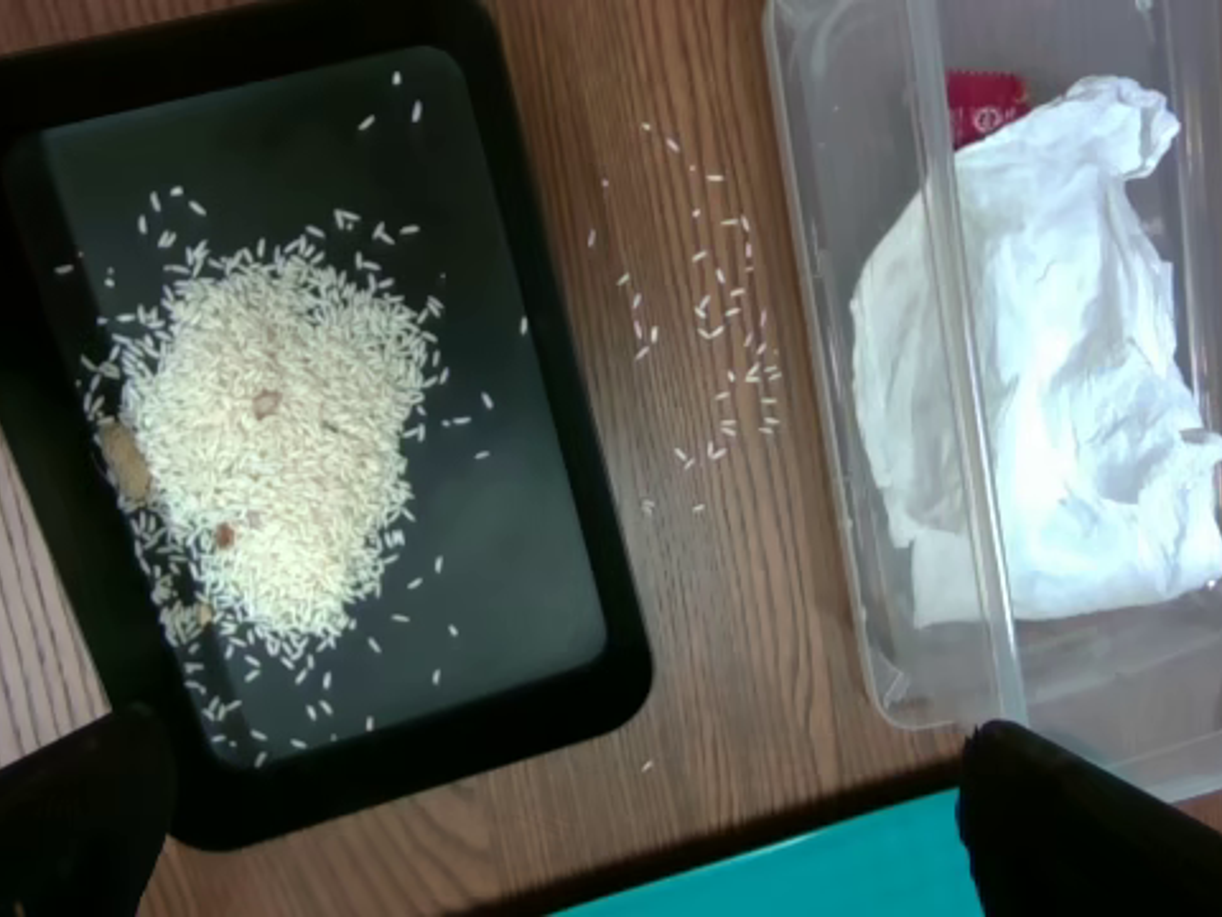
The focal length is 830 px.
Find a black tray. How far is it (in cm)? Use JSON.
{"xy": [67, 128], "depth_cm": 28.5}
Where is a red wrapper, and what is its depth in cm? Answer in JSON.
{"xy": [989, 103], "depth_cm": 29.1}
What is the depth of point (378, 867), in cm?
34.6
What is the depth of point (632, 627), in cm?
34.8
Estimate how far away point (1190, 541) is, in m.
0.352
